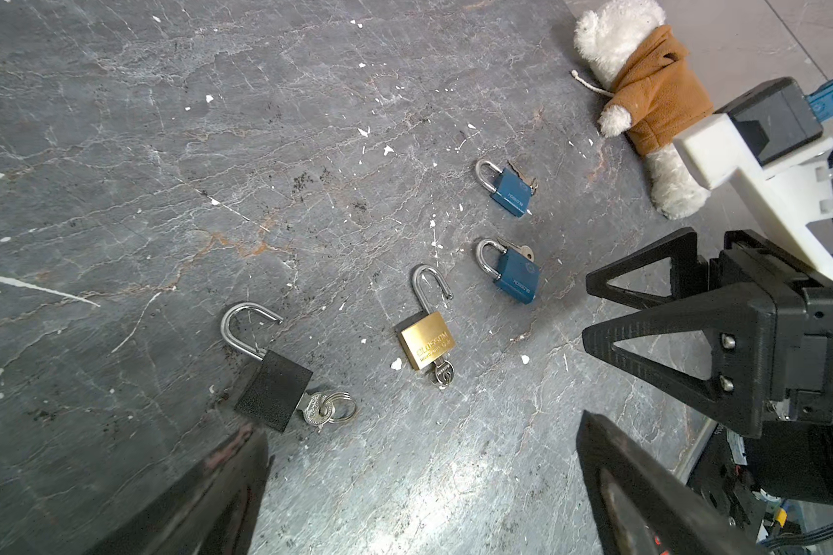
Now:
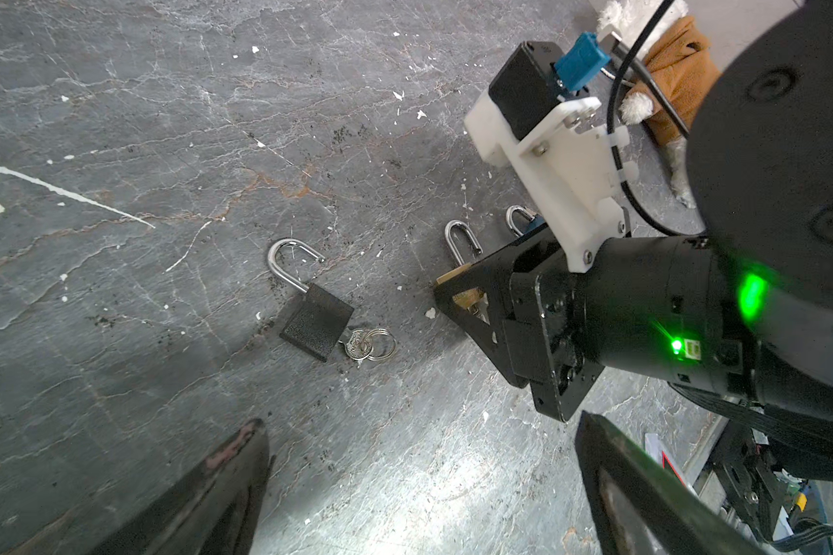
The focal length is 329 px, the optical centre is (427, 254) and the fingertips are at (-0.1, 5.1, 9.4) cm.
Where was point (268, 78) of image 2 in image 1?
[223, 129]
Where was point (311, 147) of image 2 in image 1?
[269, 199]
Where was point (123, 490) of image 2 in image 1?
out of view
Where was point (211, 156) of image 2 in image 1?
[161, 221]
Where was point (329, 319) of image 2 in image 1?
[286, 385]
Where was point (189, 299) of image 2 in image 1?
[137, 380]
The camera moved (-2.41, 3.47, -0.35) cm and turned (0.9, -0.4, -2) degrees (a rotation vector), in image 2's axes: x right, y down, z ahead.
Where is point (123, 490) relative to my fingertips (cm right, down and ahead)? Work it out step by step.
In image 1: out of view, so can't triangulate
Estimated depth ≈ 13.3 cm
Right of the camera ≈ -12.3 cm
Down from the camera ≈ 8.9 cm
From the fingertips = (right, down, depth) − fingertips = (-12.3, 8.9, 13.3) − (-0.1, 5.1, 9.4) = (-12.2, 3.8, 3.9) cm
Between the fingers? no
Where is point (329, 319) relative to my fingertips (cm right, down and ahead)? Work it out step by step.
In image 1: (286, 385)
Lens distortion: small
Corrected for the turn = (286, 385) rotated by (-0.9, 0.4, 2) degrees = (283, 386)
Disparity in y = 386 − 319 = 67 px
Pixels from centre = 386 − 254 = 132 px
Depth = (focal length × move down − pixels from centre × move ahead) / disparity = (329 × 3.47 − 132 × (-0.35)) / 67 = (1141.63 − (-46.2)) / 67 = 1187.83 / 67 = 17.7 cm
Right of the camera ≈ -5.3 cm
Down from the camera ≈ 3.3 cm
From the fingertips = (right, down, depth) − fingertips = (-5.3, 3.3, 17.7) − (-0.1, 5.1, 9.4) = (-5.2, -1.8, 8.3) cm
Between the fingers? no
